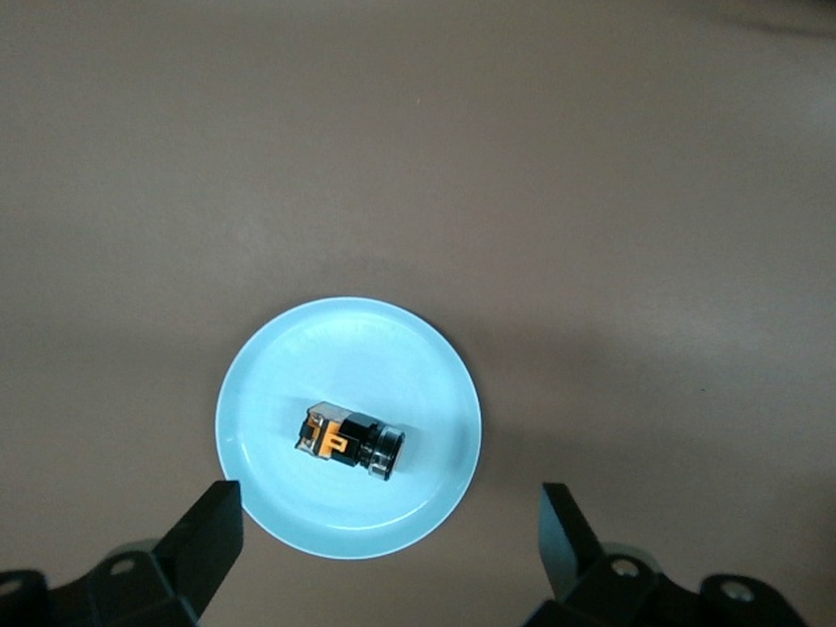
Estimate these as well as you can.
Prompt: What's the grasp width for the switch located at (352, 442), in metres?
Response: Close to 0.034 metres.

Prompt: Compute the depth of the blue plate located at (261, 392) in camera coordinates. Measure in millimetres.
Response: Maybe 367 millimetres.

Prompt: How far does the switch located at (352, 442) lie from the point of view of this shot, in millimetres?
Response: It's about 333 millimetres away.

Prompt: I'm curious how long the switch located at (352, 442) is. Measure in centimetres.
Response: It's about 6.7 centimetres long.

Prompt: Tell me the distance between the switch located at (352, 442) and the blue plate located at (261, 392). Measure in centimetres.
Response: Roughly 8.3 centimetres in a straight line.

